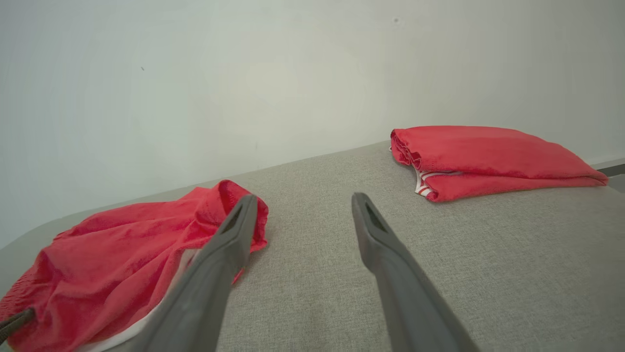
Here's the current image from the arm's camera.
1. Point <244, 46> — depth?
524 millimeters
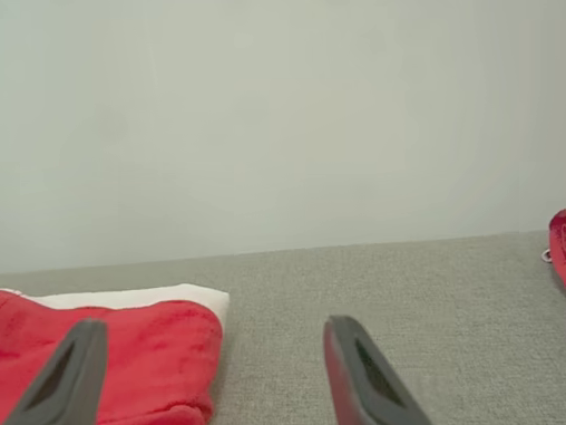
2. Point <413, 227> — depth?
636 millimeters
